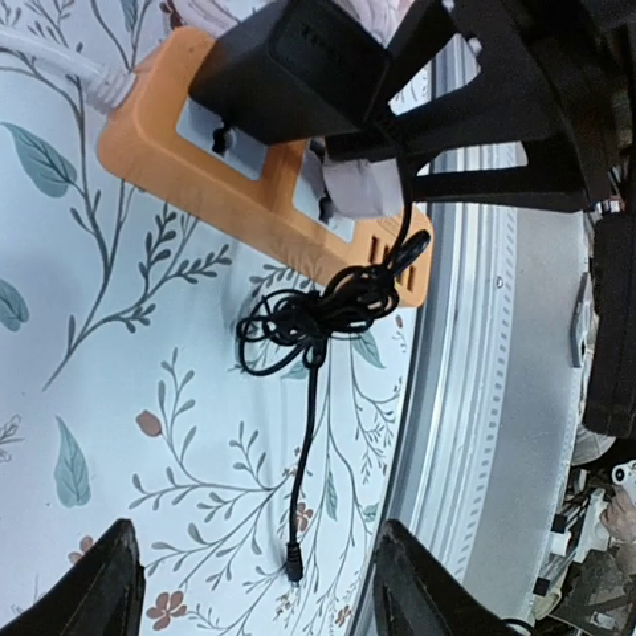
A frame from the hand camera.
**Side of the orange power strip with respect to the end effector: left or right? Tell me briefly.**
Hmm, left.

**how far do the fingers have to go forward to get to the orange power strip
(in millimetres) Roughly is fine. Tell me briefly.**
It's 70 mm.

